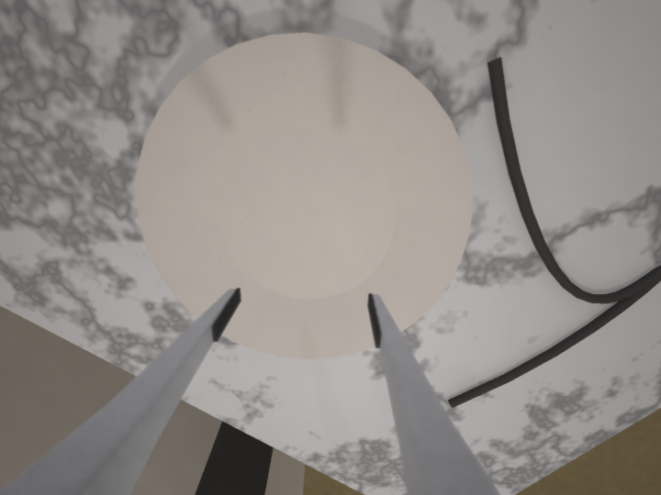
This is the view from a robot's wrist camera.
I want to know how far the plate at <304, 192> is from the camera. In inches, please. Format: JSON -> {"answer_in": 7.5}
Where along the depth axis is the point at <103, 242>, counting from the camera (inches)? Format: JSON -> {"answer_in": 8.2}
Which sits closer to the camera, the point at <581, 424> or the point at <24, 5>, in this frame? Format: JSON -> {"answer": "point at <24, 5>"}
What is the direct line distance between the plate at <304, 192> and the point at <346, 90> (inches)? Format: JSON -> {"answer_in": 2.5}
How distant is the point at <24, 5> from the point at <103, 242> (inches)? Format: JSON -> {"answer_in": 5.3}
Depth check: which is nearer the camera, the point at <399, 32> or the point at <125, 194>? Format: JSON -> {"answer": "point at <399, 32>"}
